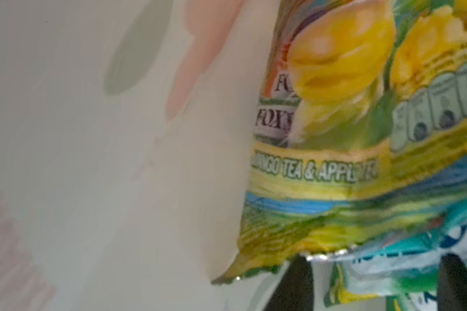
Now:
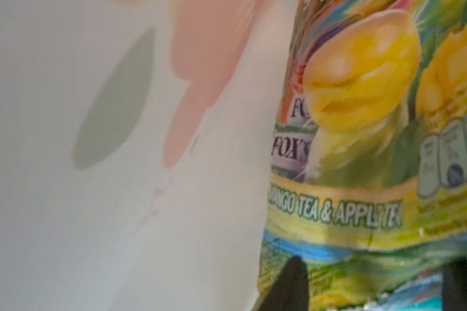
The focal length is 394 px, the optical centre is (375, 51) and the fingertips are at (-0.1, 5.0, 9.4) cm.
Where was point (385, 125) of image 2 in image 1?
[364, 96]
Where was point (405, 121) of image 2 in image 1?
[380, 92]
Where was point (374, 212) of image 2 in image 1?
[353, 169]
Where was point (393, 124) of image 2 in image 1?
[371, 95]
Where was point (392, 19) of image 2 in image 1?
[372, 4]
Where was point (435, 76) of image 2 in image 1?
[406, 53]
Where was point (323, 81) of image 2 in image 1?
[306, 58]
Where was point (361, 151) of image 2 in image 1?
[341, 119]
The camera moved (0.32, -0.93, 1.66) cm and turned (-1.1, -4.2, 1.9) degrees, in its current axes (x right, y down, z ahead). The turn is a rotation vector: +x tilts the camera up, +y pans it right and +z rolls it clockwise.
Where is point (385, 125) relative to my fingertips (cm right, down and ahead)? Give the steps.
Match in image 1: (364, 96)
Lens distortion: small
With the camera's turn undone = (364, 96) rotated by (1.1, 4.2, -1.9) degrees = (394, 88)
Shift in y = 88 - 125 = -37 px
Pixels from centre = 88 - 51 = 37 px
Depth = (focal length * move down - pixels from centre * move ahead) / shift = (394 * (-0.93) - 37 * 1.66) / (-37) = (-366.42 - 61.42) / (-37) = -427.84 / (-37) = 11.6 cm
Right of the camera ~ 0.3 cm
Down from the camera ~ 2.0 cm
Offset = (right, down, depth) - fingertips = (0.3, 2.0, 11.6) - (-0.1, 5.0, 9.4) = (0.4, -3.0, 2.2) cm
Between the fingers? no
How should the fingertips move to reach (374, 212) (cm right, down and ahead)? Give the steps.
Match in image 1: (353, 169)
Lens distortion: small
With the camera's turn undone = (353, 169) rotated by (1.1, 4.2, -1.9) degrees = (386, 161)
Shift in y = 161 - 212 = -51 px
Pixels from centre = 161 - 51 = 110 px
Depth = (focal length * move down - pixels from centre * move ahead) / shift = (394 * (-0.93) - 110 * 1.66) / (-51) = (-366.42 - 182.6) / (-51) = -549.02 / (-51) = 10.8 cm
Right of the camera ~ 0.0 cm
Down from the camera ~ 4.2 cm
Offset = (right, down, depth) - fingertips = (0.0, 4.2, 10.8) - (-0.1, 5.0, 9.4) = (0.1, -0.8, 1.4) cm
Between the fingers? no
